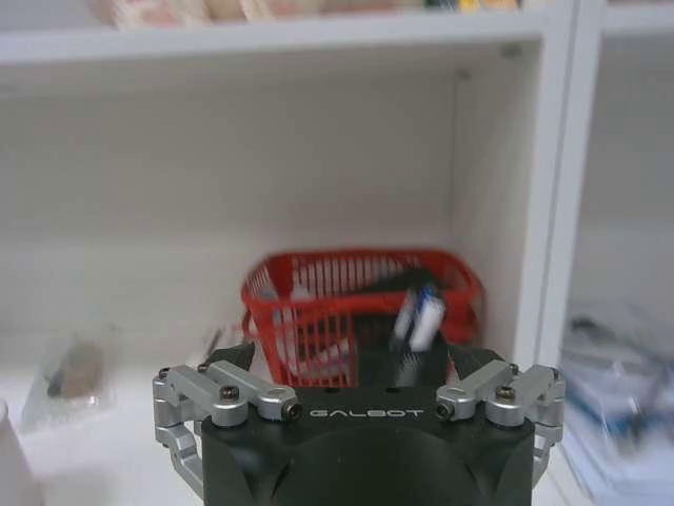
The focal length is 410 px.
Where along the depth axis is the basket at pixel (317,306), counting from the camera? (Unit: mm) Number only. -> 396
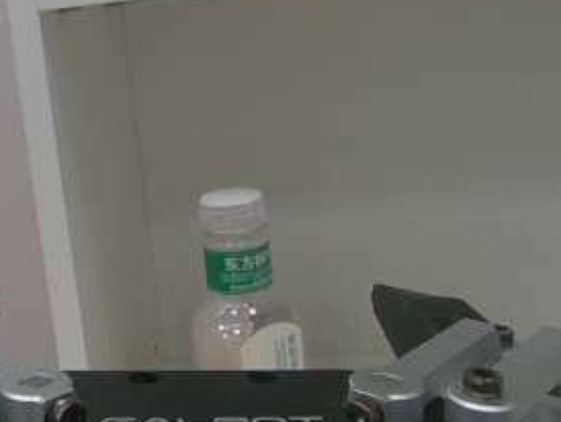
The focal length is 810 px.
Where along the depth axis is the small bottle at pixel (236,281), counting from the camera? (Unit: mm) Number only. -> 493
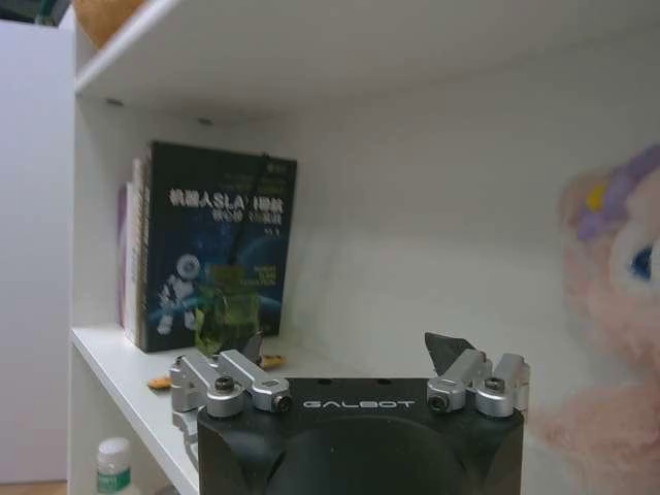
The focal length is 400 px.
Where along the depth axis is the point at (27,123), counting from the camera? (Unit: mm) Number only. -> 1220
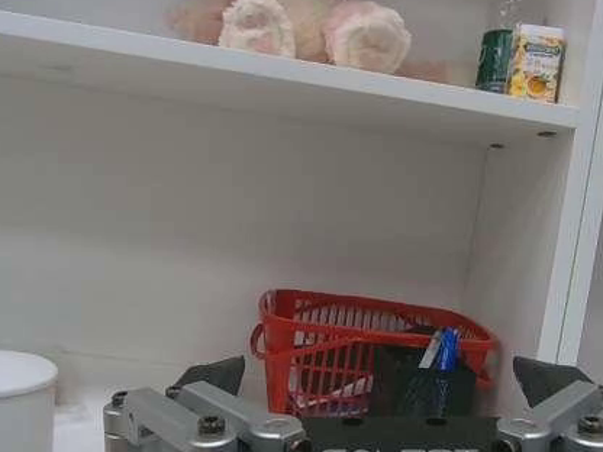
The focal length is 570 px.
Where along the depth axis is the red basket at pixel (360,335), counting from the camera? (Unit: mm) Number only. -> 536
